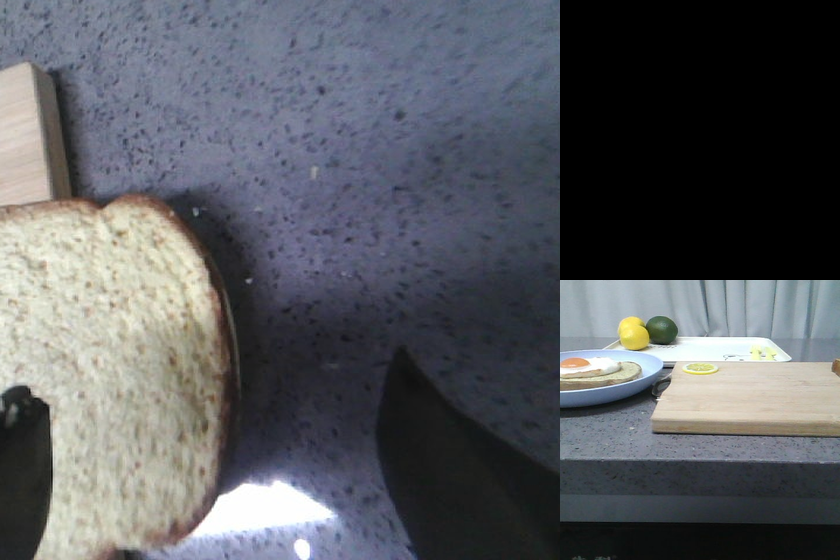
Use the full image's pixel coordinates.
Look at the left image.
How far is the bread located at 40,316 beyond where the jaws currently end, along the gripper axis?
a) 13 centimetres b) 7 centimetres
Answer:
b
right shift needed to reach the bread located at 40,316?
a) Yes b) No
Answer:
b
